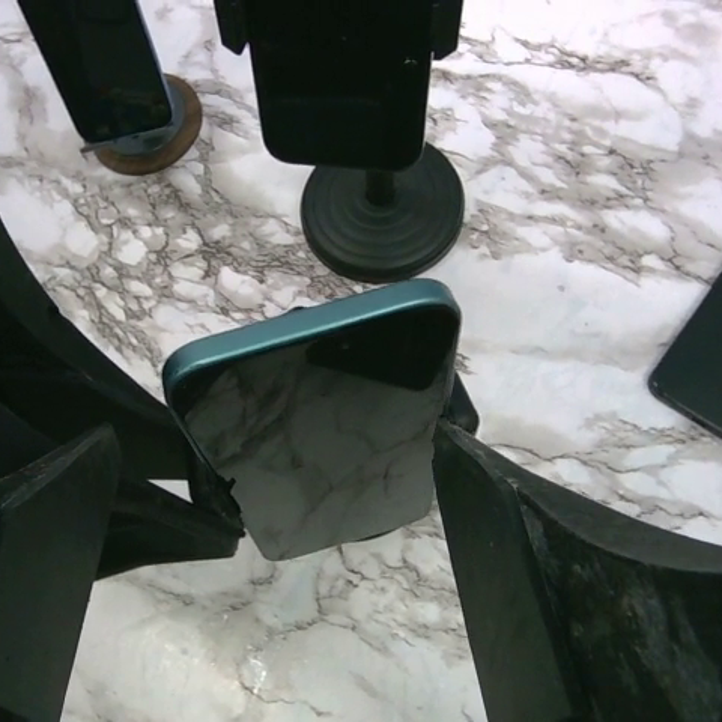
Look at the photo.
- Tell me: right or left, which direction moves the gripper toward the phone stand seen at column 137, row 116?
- left
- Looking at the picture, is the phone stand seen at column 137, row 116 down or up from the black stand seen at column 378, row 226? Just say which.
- up
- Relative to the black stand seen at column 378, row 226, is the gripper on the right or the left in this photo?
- left
